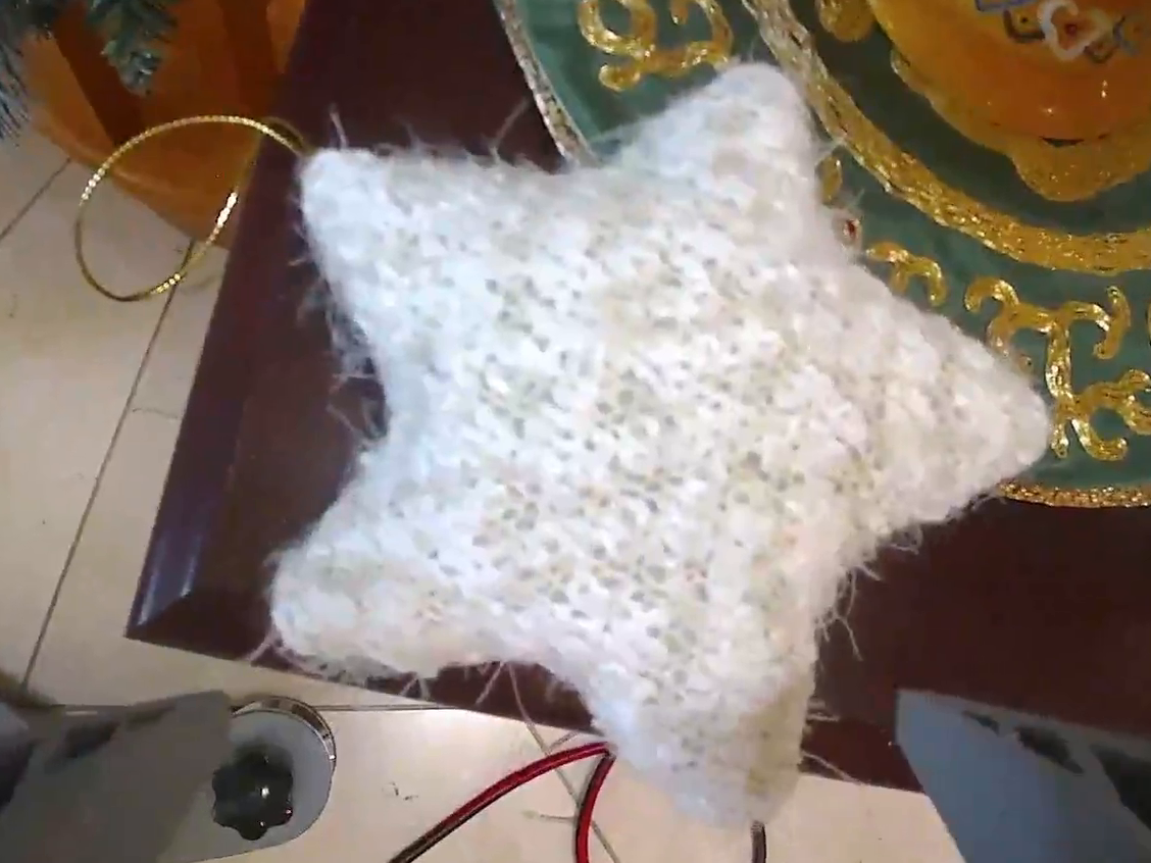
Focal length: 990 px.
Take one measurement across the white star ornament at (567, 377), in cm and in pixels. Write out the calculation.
Physical size ≈ 10.8 cm
Edges: (317, 282), (943, 521)
Size in pixels = √((943 − 317)² + (521 − 282)²) = 670 px
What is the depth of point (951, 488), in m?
0.152
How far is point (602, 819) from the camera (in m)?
0.845
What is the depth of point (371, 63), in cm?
18.4
